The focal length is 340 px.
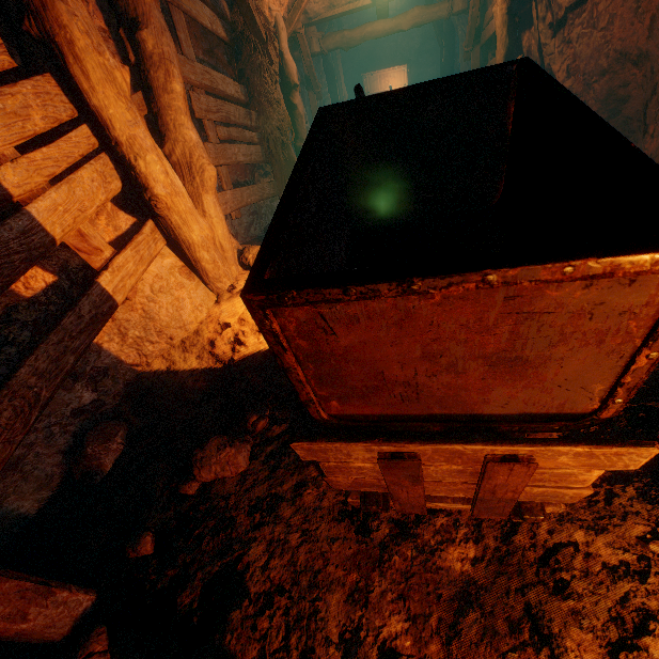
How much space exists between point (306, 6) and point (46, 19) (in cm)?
732

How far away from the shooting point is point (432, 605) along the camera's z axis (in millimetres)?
1573

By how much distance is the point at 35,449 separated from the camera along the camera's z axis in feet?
7.59

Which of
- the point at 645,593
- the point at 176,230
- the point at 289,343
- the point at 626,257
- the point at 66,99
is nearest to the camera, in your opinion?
the point at 626,257

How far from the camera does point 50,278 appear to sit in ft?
7.67

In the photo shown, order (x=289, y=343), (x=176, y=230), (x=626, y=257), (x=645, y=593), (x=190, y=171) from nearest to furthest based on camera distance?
1. (x=626, y=257)
2. (x=289, y=343)
3. (x=645, y=593)
4. (x=176, y=230)
5. (x=190, y=171)

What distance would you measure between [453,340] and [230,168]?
225 inches

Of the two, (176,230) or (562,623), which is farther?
(176,230)

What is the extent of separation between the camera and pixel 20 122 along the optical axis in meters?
1.89

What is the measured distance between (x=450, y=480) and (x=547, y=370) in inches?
27.3

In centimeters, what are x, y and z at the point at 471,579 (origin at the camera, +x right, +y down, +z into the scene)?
(65, 115, 159)

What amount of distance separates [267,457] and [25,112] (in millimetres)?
2457

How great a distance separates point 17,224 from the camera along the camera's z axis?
1823mm

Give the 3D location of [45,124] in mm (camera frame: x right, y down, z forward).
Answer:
(-1704, -1231, 2028)

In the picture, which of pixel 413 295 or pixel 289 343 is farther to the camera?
pixel 289 343

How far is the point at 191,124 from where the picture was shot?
9.98 ft

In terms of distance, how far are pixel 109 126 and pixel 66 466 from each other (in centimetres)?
241

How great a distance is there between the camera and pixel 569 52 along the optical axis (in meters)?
5.41

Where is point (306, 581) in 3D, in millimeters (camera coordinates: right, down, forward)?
(-113, 1222, 1666)

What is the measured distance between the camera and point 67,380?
247 centimetres

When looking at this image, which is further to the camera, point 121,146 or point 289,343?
point 121,146

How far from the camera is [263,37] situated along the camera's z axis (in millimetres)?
4974

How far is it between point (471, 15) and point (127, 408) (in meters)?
10.2
